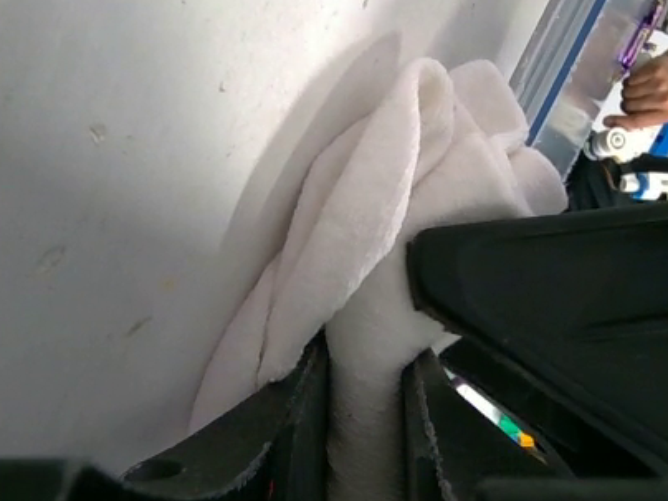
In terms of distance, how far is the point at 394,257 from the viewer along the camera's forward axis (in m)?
0.12

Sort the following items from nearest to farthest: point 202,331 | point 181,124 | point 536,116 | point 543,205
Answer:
point 181,124 < point 202,331 < point 543,205 < point 536,116

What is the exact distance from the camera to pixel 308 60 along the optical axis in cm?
9.8

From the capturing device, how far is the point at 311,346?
0.425ft

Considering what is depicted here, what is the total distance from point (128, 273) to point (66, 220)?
1.6cm

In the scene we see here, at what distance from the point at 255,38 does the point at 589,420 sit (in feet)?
0.30

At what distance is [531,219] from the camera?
12.1 centimetres

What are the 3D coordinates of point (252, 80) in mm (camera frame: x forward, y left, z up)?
(87, 11, 22)

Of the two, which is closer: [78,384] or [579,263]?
[78,384]

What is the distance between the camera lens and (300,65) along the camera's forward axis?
96 millimetres

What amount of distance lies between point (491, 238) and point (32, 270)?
8.0cm

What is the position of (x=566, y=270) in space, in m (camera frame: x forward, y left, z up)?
(0.122, -0.045, -0.004)

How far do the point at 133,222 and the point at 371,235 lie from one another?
45 millimetres

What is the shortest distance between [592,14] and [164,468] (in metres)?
0.28

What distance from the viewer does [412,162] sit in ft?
0.38

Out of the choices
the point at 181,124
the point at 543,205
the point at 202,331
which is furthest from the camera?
the point at 543,205

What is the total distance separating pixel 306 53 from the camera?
3.79 inches

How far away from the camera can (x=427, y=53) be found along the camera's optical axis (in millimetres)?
141

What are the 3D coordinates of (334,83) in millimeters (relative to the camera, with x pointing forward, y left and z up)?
(109, 0, 28)

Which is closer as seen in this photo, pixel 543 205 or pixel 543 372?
pixel 543 372

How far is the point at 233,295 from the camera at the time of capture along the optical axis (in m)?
0.12

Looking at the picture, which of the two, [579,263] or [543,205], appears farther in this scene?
[543,205]
